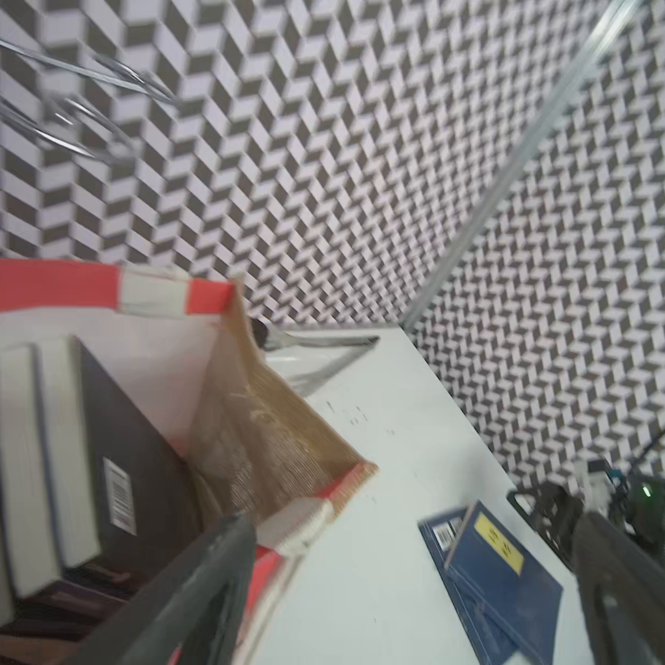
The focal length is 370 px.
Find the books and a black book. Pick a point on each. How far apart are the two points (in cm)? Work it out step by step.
Books: pixel (19, 449), depth ≈ 19.3 cm
Black book: pixel (139, 456), depth ≈ 27.2 cm
Gap across the image ≈ 2.8 cm
Depth gap = 27.2 - 19.3 = 7.9 cm
Straight-line distance = √(gap across the image² + depth gap²) = √(2.8² + 7.9²) = 8.4 cm
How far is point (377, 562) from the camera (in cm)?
49.3
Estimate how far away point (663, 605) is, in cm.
6.5
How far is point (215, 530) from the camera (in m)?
0.084
